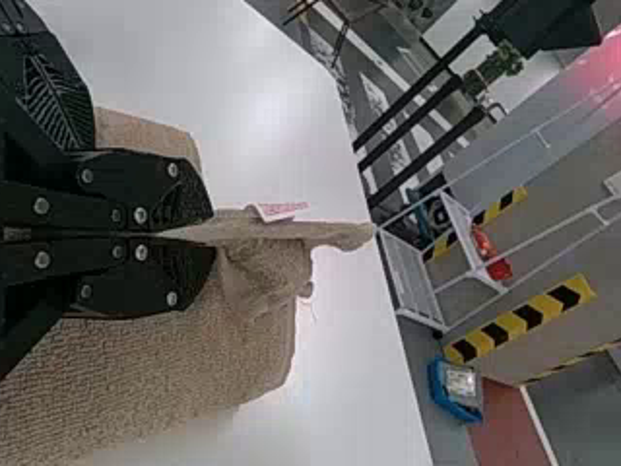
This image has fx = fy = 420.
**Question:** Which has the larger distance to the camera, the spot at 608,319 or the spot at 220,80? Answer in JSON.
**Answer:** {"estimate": "spot at 608,319"}

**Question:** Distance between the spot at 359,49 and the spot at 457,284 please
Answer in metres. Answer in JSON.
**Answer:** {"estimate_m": 3.79}

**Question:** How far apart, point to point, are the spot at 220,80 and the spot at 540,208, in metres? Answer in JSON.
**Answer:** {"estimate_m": 2.02}

